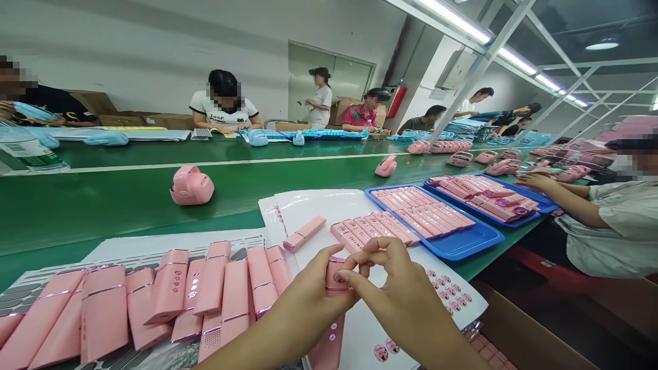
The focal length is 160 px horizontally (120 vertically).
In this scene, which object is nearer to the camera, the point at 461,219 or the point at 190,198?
the point at 190,198

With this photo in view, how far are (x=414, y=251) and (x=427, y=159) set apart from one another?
1.268m

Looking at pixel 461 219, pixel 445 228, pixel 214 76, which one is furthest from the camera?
pixel 214 76

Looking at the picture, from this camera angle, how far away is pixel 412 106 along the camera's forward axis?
122.82 inches

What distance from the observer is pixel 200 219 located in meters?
0.393

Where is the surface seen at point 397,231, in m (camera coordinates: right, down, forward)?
(0.179, 0.139, 0.384)

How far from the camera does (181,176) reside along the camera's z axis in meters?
0.369

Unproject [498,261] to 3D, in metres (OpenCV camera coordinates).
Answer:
(0.974, 0.543, 0.879)

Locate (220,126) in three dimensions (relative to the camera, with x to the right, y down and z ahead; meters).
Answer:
(-0.768, -0.603, 1.192)

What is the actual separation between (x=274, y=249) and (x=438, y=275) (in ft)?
1.100

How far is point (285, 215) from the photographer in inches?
16.24

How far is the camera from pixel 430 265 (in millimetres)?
341

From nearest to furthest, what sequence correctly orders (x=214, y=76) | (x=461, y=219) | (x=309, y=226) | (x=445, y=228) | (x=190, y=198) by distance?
(x=309, y=226) → (x=190, y=198) → (x=445, y=228) → (x=461, y=219) → (x=214, y=76)

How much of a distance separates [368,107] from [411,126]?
1019mm

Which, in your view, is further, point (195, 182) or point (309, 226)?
point (195, 182)

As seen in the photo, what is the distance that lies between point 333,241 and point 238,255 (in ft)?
0.638

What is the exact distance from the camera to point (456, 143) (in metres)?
1.456

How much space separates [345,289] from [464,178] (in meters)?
0.749

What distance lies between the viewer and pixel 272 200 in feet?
1.541

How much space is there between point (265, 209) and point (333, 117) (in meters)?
3.345

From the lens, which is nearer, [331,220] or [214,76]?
[331,220]

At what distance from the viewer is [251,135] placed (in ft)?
2.996

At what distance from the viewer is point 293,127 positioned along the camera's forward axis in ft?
6.667
